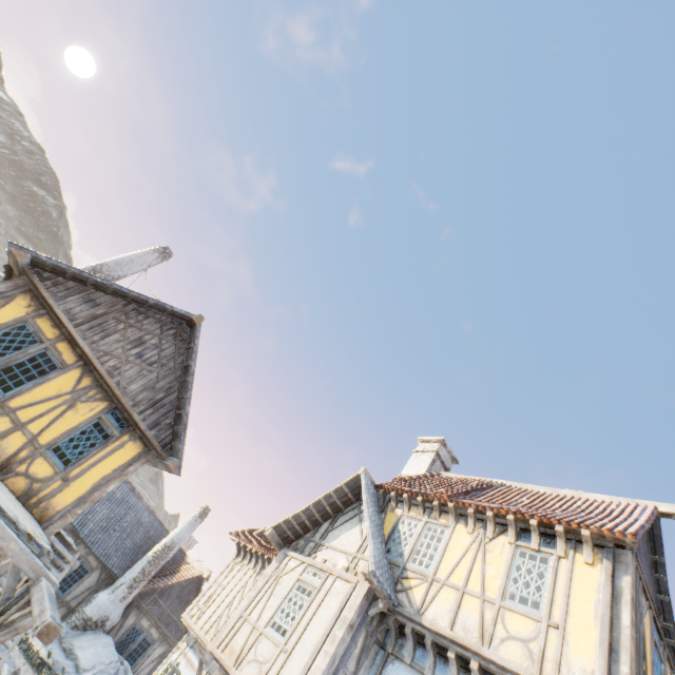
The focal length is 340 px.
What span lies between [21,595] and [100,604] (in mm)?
14819

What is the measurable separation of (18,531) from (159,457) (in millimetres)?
3903

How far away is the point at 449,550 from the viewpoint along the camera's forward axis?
863cm

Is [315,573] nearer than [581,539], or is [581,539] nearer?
[581,539]

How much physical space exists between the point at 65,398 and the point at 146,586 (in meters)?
15.0

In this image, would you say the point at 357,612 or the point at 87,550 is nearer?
the point at 357,612

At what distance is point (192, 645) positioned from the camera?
7863 millimetres

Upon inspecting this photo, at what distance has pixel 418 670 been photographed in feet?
23.6

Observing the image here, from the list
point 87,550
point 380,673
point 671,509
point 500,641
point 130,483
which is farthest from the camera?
point 130,483

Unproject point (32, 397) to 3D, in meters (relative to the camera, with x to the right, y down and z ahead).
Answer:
(-7.59, 1.48, 8.39)

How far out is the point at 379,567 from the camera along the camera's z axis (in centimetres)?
802

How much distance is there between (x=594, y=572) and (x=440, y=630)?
335 centimetres

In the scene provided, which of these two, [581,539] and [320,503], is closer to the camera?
[581,539]

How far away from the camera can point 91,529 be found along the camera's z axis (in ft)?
56.5

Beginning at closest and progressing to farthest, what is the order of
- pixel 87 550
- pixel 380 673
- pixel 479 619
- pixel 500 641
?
pixel 500 641, pixel 479 619, pixel 380 673, pixel 87 550

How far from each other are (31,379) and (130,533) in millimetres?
15272

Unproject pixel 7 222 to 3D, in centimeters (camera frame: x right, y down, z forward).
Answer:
(-7526, -2637, 7706)

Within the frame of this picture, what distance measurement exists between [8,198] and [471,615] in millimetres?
114082

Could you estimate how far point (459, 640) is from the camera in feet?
22.3

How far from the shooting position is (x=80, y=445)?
349 inches

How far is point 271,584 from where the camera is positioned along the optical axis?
9914mm

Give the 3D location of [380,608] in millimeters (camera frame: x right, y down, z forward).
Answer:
(998, 6319, 7883)

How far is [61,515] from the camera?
8375 millimetres
